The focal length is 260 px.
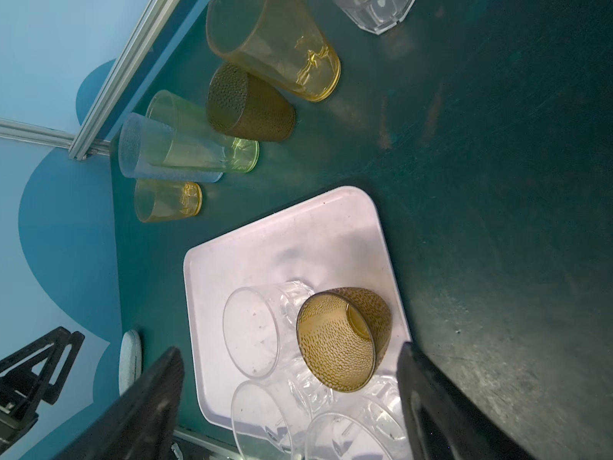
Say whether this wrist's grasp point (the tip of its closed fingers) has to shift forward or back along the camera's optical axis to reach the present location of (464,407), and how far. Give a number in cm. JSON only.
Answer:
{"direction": "back", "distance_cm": 2.4}

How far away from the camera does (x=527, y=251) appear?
21.7cm

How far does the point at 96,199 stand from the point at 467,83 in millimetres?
916

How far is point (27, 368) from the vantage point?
25.9 cm

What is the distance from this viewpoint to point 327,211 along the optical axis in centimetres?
31.2

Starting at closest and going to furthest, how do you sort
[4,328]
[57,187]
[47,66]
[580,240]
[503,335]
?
[580,240]
[503,335]
[47,66]
[4,328]
[57,187]

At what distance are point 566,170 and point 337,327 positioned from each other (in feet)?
0.73

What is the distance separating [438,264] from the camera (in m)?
0.25

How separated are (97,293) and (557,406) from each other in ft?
2.93

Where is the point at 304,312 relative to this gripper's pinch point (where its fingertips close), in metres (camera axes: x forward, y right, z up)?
(0.146, 0.007, -0.026)

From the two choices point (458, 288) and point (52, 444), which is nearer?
point (458, 288)

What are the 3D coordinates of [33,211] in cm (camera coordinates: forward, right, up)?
(61.1, -71.0, 4.4)

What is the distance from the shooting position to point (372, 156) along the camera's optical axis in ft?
0.93

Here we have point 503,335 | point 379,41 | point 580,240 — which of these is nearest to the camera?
point 580,240

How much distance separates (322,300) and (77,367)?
75.2 centimetres

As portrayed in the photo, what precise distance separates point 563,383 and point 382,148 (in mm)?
221

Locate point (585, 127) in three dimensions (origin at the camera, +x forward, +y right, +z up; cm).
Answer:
(19.6, 19.6, 6.8)

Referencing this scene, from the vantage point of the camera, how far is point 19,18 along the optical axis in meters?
0.41

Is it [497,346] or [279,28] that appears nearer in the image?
[279,28]

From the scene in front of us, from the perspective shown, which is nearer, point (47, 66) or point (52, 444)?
point (47, 66)

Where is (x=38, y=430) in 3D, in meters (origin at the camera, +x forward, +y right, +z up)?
(0.563, -0.603, -0.422)

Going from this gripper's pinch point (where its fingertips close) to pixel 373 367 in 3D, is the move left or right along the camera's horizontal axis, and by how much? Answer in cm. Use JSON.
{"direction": "right", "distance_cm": 5.8}

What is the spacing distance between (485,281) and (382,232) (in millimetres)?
90

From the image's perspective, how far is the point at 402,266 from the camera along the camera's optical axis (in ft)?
0.89

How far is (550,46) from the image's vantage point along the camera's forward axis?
0.20m

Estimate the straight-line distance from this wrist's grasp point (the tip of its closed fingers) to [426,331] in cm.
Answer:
20.6

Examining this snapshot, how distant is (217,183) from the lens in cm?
44.1
